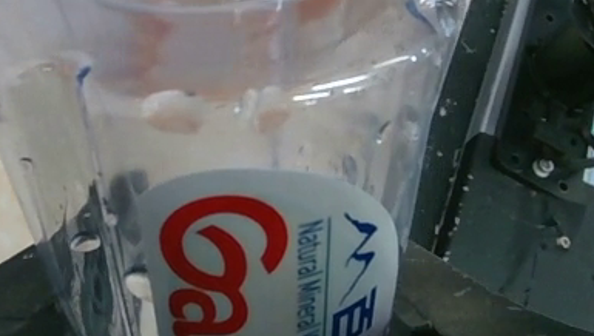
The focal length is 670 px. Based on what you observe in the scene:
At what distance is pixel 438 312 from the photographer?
0.082m

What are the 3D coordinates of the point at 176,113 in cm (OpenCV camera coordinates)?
(-1.1, -0.5, 6.1)

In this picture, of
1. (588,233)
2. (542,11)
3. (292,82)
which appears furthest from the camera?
(542,11)

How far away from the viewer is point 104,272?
7.4cm

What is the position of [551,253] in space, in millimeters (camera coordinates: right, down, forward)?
(170, 57, 474)

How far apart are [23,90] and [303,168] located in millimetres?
29

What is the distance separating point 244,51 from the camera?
6.1 cm

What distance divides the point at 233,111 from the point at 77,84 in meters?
0.016

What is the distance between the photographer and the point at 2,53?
67mm

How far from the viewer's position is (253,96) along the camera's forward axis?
60 mm

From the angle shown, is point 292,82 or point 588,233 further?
point 588,233

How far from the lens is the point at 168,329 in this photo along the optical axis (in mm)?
75

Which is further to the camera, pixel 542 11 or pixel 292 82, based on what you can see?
pixel 542 11

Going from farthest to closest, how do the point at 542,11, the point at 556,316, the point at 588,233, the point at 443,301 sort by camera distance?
the point at 542,11
the point at 588,233
the point at 556,316
the point at 443,301

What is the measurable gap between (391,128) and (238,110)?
18mm

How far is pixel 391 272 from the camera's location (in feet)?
0.265

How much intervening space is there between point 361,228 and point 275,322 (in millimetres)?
14

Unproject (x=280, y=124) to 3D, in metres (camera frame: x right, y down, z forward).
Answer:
(-0.002, -0.004, 0.061)

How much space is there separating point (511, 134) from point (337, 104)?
45.9cm

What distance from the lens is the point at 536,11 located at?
54.8 centimetres

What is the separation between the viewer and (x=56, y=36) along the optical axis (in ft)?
0.214

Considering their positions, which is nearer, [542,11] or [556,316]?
[556,316]

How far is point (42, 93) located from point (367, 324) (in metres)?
0.042
